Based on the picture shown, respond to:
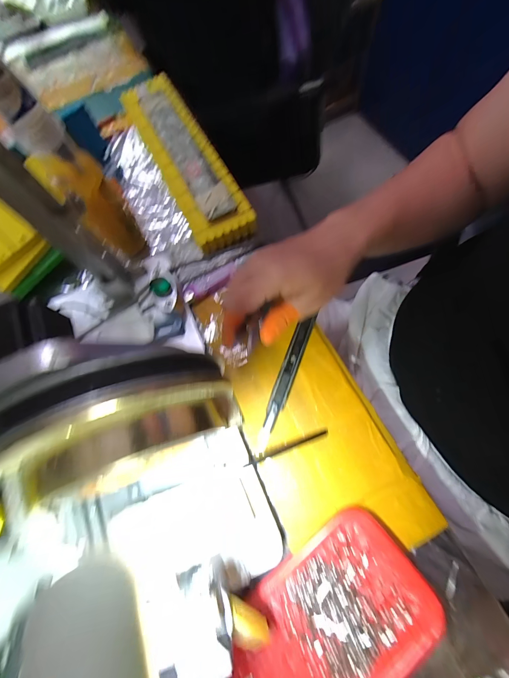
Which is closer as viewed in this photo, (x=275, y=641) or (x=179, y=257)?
(x=275, y=641)

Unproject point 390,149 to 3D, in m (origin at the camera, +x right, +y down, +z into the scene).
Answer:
(0.589, -0.819, 1.209)

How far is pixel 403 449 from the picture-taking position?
1.045 ft

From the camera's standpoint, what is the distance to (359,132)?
3.678ft

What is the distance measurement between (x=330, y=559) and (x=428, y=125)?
163.8 cm

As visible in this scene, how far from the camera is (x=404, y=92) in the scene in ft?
3.502

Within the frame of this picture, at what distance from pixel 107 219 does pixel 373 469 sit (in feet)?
1.293

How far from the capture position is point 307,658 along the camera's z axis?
8.66 inches

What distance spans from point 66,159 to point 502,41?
156.7 centimetres

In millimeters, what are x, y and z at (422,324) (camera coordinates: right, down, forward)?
(248, -21, 406)

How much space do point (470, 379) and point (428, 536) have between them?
0.235m

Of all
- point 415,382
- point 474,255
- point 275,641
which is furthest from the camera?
point 415,382

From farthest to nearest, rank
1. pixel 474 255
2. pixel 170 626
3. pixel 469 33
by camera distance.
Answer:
pixel 469 33 → pixel 474 255 → pixel 170 626

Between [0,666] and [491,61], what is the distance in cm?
184.1

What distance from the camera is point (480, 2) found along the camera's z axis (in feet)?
2.868

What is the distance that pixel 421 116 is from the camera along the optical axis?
1205 millimetres

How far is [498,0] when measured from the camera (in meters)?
0.888

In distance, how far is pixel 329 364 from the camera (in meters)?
0.297

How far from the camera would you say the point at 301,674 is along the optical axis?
217mm

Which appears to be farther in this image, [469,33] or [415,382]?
[469,33]

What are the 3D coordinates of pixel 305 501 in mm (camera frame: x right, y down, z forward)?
(49, 158, 262)

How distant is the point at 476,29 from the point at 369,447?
144.7cm

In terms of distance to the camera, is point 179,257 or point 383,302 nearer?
point 179,257
